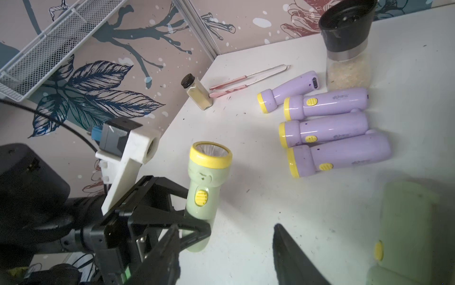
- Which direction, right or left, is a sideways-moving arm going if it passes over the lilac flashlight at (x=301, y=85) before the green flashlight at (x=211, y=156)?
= left
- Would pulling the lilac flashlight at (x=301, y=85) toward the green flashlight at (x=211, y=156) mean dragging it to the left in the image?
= yes
